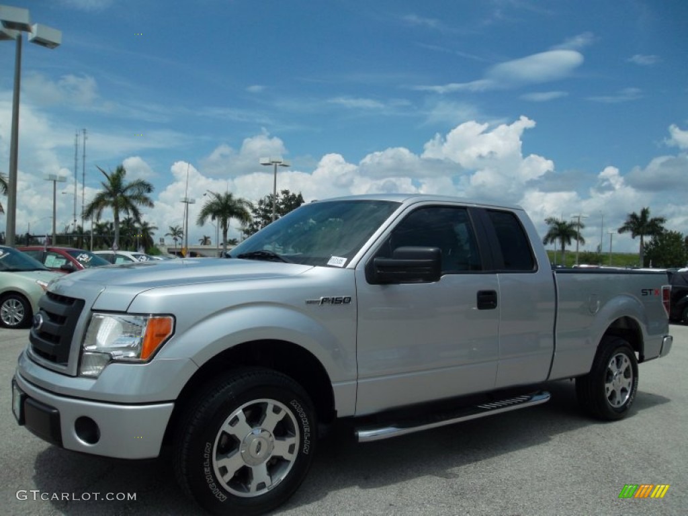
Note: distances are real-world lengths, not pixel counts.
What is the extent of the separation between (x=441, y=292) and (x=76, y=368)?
89.5 inches

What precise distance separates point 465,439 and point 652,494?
140cm

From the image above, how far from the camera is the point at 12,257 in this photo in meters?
11.1

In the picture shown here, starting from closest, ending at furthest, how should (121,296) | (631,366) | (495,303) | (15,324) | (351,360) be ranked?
(121,296) → (351,360) → (495,303) → (631,366) → (15,324)

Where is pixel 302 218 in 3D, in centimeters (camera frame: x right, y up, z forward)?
(-33, 31, 451)

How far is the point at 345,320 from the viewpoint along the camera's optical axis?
349cm

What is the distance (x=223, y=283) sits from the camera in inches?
126

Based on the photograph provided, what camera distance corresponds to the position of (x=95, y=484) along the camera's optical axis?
3523mm

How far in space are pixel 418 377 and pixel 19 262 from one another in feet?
32.6

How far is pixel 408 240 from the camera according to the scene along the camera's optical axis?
13.1ft

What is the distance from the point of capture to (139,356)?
288cm

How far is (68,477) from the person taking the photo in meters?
3.62

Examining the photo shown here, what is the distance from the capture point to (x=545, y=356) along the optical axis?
4.63m

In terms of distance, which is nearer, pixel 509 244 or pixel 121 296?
pixel 121 296

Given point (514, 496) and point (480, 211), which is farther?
point (480, 211)

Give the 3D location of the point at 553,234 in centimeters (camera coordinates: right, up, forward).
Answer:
(2830, 312, 7819)

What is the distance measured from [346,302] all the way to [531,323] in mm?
1771

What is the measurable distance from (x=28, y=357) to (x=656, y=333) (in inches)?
217

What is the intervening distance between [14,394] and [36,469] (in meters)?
0.66

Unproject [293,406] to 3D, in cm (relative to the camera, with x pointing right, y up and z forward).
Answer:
(-29, -84, 328)

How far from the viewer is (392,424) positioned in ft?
12.1

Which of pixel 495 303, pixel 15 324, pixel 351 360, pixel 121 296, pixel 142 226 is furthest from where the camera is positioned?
pixel 142 226

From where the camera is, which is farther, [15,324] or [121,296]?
[15,324]
